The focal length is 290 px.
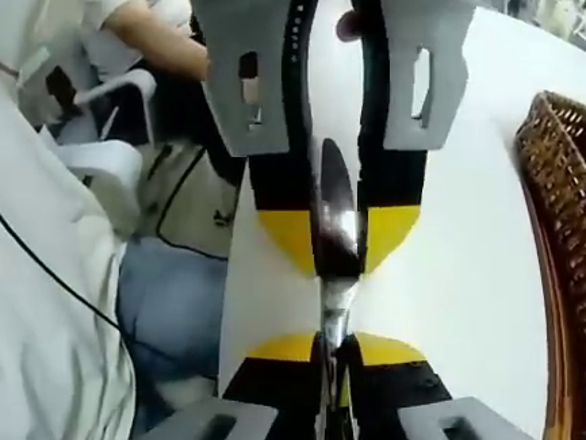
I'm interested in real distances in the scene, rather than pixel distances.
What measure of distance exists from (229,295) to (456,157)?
0.171m

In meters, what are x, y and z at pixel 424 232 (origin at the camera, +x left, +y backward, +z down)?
(-0.073, -0.148, 0.007)

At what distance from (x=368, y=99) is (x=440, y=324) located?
110 mm

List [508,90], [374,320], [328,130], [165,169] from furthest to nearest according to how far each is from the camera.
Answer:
[165,169]
[508,90]
[328,130]
[374,320]

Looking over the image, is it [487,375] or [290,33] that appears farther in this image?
[487,375]

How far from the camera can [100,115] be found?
23.98 inches

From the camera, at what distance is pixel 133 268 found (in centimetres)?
34.5

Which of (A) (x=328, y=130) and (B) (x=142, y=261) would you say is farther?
(B) (x=142, y=261)

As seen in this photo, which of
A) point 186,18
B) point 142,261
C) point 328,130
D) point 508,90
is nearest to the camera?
point 328,130

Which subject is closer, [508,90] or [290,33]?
[290,33]

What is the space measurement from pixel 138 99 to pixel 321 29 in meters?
0.449

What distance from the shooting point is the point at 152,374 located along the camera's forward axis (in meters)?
0.327

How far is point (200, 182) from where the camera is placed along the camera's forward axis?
1070 mm

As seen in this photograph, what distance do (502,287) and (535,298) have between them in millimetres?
27

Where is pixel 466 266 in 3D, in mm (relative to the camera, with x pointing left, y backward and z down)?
(-94, -135, 26)

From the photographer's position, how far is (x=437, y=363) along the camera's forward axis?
0.367ft

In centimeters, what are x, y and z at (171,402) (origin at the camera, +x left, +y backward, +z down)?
(19.8, -34.8, 28.1)

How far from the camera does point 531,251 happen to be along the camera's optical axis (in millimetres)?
134

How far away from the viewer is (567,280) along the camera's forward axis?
0.108 metres

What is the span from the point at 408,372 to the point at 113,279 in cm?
35.6

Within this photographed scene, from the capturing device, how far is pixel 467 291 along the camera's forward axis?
0.128m

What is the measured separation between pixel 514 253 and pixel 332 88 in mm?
186

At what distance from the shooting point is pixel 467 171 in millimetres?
168
